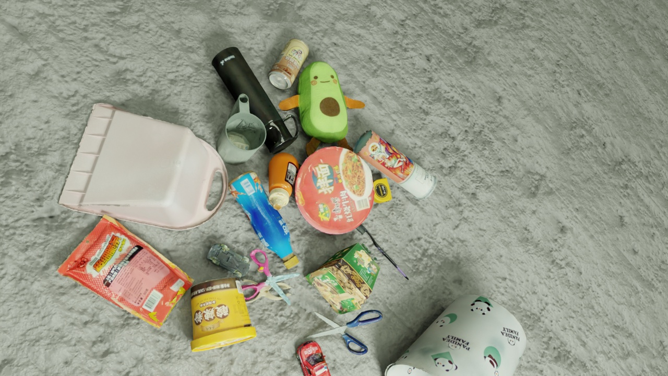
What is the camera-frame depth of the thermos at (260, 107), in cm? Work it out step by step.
Edge pixels: (224, 49), (290, 145)
Actual span parallel to the image plane ≈ 25.5 cm
Span in the image = sqrt((290 - 224)^2 + (145 - 49)^2) = 116 px
Focal length ≈ 480 px
Depth = focal length * actual span / span in the image = 480 * 25.5 / 116 = 105.5 cm
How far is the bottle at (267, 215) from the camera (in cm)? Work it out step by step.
Edge pixels: (239, 175), (293, 266)
Actual span parallel to the image plane ≈ 22.2 cm
Span in the image = sqrt((293 - 239)^2 + (266 - 175)^2) = 106 px
Depth = focal length * actual span / span in the image = 480 * 22.2 / 106 = 100.5 cm
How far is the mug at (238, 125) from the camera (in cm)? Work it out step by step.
Edge pixels: (248, 97), (219, 154)
Actual span parallel to the image plane ≈ 13.4 cm
Span in the image = sqrt((248 - 219)^2 + (154 - 97)^2) = 64 px
Depth = focal length * actual span / span in the image = 480 * 13.4 / 64 = 100.5 cm
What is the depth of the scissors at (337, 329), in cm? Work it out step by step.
Edge pixels: (314, 313), (381, 313)
Actual span parallel to the image plane ≈ 14.2 cm
Span in the image = 381 - 314 = 67 px
Depth = focal length * actual span / span in the image = 480 * 14.2 / 67 = 101.7 cm
